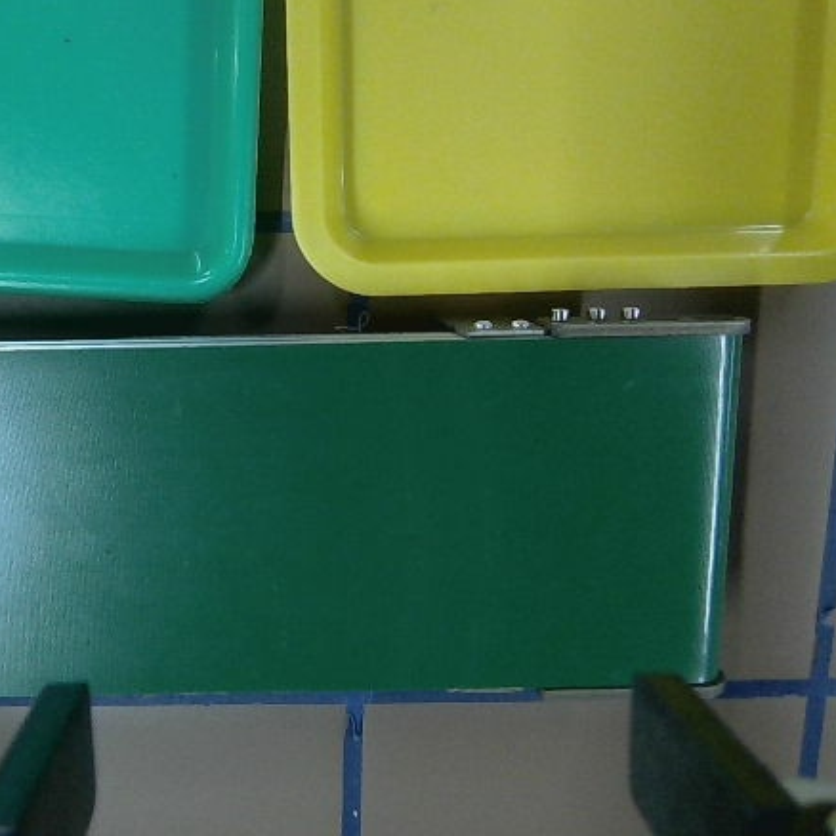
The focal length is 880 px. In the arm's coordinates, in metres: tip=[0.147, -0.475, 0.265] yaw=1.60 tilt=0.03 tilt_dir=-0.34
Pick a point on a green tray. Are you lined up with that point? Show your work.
Green tray: pixel (4, 102)
Going straight down, the gripper lands at: (327, 461)
Offset right in the picture ≈ -0.142 m
Offset up in the picture ≈ 0.155 m
Picture right, in the arm's axes = (cos(yaw), sin(yaw)) = (cos(1.60), sin(1.60)) = (-0.029, 1.000)
Picture up, in the arm's axes = (-sin(yaw), cos(yaw)) = (-1.000, -0.029)
Move = offset right × picture right + offset up × picture up = -0.142 × (-0.029, 1.000) + 0.155 × (-1.000, -0.029) = (-0.151, -0.146) m
New position = tip + move = (0.147, -0.475) + (-0.151, -0.146) = (-0.004, -0.621) m
Distance to move = √((-0.151)² + (-0.146)²) = 0.210 m
Lined up (within 0.02 m)? 0.210 ≥ 0.02, so no
